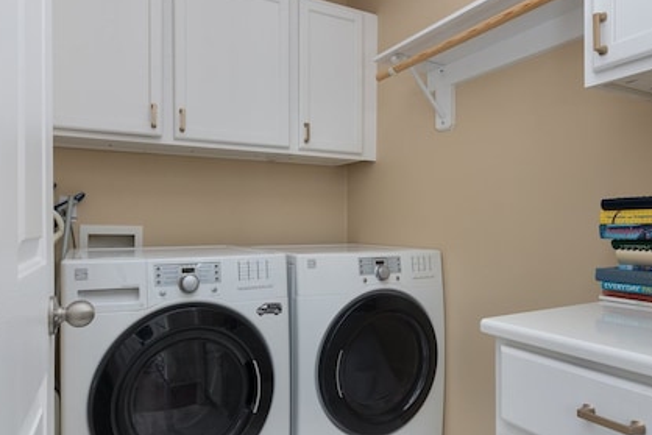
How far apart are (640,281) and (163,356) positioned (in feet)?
4.42

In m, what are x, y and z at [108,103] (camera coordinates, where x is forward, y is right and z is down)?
(1.74, -0.82, -0.43)

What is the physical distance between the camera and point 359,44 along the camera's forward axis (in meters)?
2.35

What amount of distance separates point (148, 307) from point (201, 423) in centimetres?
42

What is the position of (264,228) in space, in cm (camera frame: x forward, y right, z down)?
(242, -33, 6)

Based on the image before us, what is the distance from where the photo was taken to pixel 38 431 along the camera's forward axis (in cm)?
67

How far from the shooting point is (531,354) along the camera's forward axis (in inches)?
36.7

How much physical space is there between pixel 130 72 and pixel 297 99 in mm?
717

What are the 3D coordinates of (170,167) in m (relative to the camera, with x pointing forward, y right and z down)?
(2.19, -0.75, -0.23)

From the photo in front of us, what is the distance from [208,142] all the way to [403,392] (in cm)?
131

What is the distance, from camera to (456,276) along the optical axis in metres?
1.92

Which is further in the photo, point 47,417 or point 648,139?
point 648,139

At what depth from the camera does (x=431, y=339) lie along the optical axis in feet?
6.13

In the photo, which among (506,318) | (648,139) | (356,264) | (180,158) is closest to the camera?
(506,318)

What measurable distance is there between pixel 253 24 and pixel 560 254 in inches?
60.7

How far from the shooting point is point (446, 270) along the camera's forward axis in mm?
1962

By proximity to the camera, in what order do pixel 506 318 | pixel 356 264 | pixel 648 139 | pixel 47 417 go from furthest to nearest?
1. pixel 356 264
2. pixel 648 139
3. pixel 506 318
4. pixel 47 417

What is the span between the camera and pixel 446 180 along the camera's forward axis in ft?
6.52

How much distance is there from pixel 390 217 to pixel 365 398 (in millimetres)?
916

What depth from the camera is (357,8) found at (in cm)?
261

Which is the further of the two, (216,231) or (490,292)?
(216,231)

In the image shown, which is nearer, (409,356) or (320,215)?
(409,356)

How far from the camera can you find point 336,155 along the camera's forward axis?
7.47 ft
